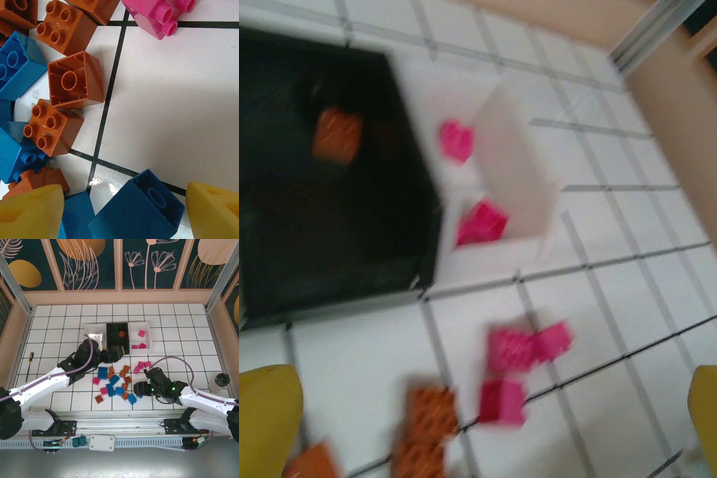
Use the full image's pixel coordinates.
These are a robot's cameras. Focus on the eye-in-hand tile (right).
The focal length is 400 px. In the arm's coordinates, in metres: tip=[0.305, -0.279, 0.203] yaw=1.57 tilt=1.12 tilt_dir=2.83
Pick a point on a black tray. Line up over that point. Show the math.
Black tray: pixel (321, 249)
Spot straight below the gripper: (330, 443)
Offset right in the image ≈ -0.027 m
Offset up in the image ≈ 0.125 m
Image right, in the arm's axes = (cos(yaw), sin(yaw)) = (cos(1.57), sin(1.57)) = (0.001, 1.000)
Image up, in the arm's axes = (-sin(yaw), cos(yaw)) = (-1.000, 0.001)
Move = offset right × image right + offset up × image up = -0.027 × (0.001, 1.000) + 0.125 × (-1.000, 0.001) = (-0.125, -0.027) m
Goal = tip + move = (0.305, -0.279) + (-0.125, -0.027) = (0.180, -0.306) m
Length of the move = √((-0.125)² + (-0.027)²) = 0.128 m
Lined up before moving (within 0.02 m)? 0.128 ≥ 0.02, so no
